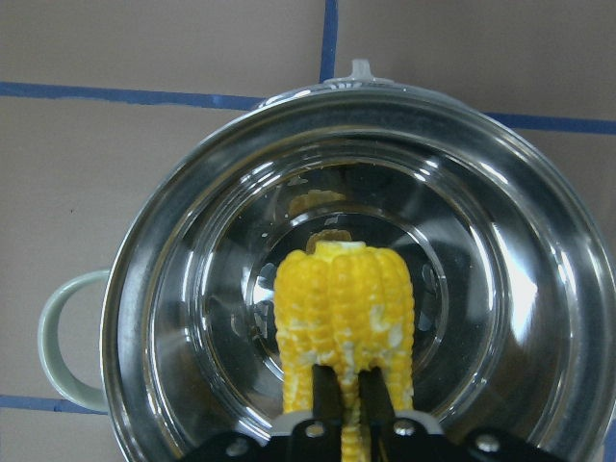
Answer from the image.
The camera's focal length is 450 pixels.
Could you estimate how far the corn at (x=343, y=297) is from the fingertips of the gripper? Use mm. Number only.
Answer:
40
